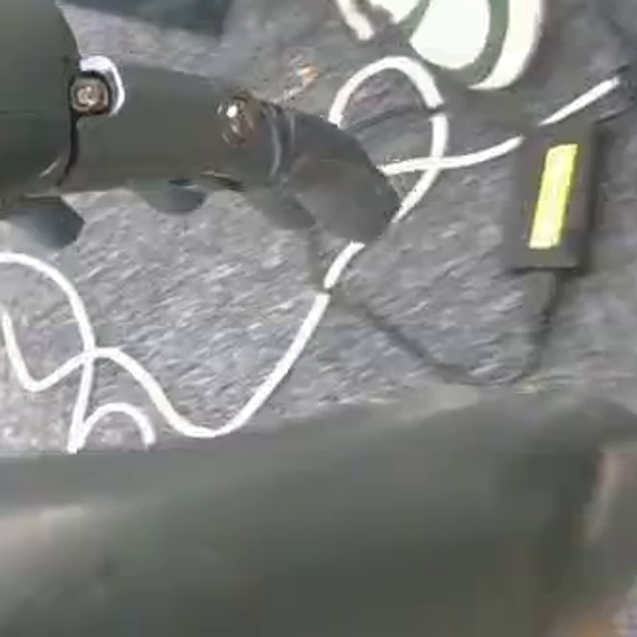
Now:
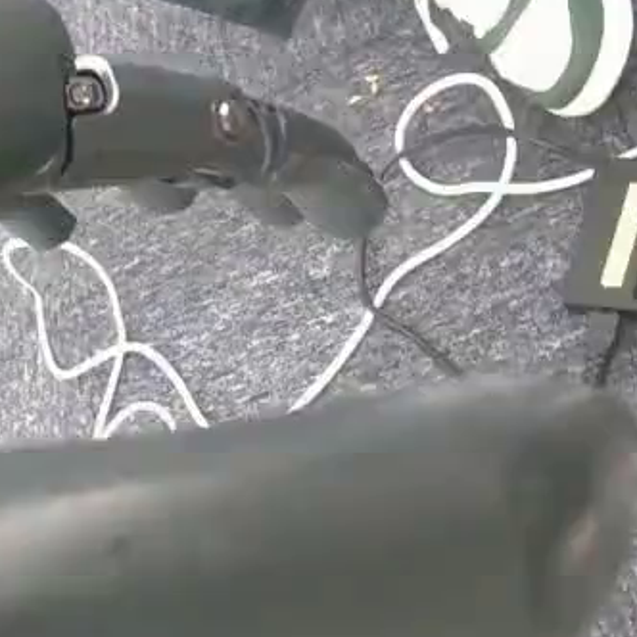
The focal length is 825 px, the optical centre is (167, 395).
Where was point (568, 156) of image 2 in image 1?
[495, 127]
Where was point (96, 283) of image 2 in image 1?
[61, 293]
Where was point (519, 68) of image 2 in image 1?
[436, 48]
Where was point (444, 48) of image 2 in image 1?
[366, 36]
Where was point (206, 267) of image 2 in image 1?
[165, 268]
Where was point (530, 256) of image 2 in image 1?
[468, 225]
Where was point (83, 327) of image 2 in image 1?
[51, 338]
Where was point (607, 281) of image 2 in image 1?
[540, 242]
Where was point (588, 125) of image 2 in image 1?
[509, 96]
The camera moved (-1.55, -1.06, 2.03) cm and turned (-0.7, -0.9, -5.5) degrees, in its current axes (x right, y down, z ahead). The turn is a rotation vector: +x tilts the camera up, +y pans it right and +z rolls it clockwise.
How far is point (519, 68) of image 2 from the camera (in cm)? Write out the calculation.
Same point in image 1: (436, 48)
Lens distortion: small
With the camera's turn undone = (436, 48) rotated by (0.7, 0.9, 5.5) degrees = (485, 62)
Parallax in x = 485 - 519 = -34 px
Pixels from centre = 485 - 167 = 318 px
Depth = (focal length * move right - pixels from centre * move ahead) / parallax = (825 * (-1.55) - 318 * 2.03) / (-34) = (-1278.75 - 645.54) / (-34) = -1924.29 / (-34) = 56.6 cm
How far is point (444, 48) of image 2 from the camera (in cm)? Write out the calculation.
Same point in image 1: (366, 36)
Lens distortion: small
With the camera's turn undone = (366, 36) rotated by (0.7, 0.9, 5.5) degrees = (415, 44)
Parallax in x = 415 - 444 = -29 px
Pixels from centre = 415 - 167 = 248 px
Depth = (focal length * move right - pixels from centre * move ahead) / parallax = (825 * (-1.55) - 248 * 2.03) / (-29) = (-1278.75 - 503.44) / (-29) = -1782.19 / (-29) = 61.5 cm
